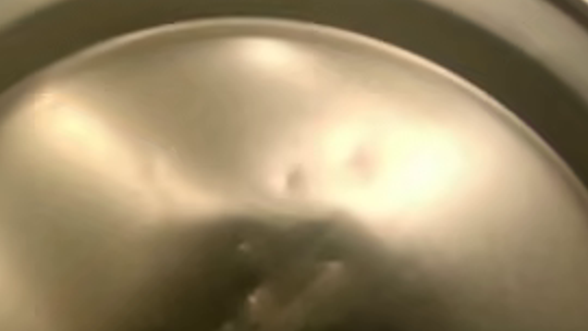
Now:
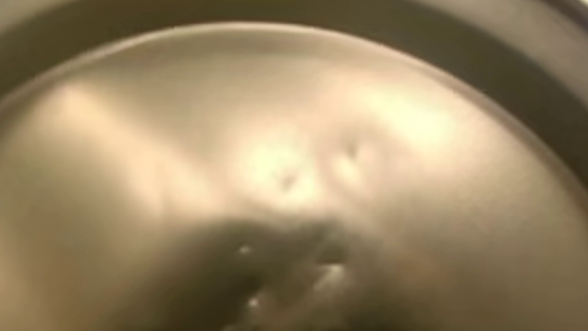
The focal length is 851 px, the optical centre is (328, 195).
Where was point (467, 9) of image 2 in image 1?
moved
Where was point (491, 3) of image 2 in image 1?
moved
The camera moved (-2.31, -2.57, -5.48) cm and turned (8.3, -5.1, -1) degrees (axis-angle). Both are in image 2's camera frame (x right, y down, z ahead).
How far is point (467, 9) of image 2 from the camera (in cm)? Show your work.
Same point in image 1: it moved, so can't triangulate
Estimated depth ≈ 14.0 cm
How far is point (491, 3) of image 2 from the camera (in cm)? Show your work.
Same point in image 1: it moved, so can't triangulate
Estimated depth ≈ 13.9 cm
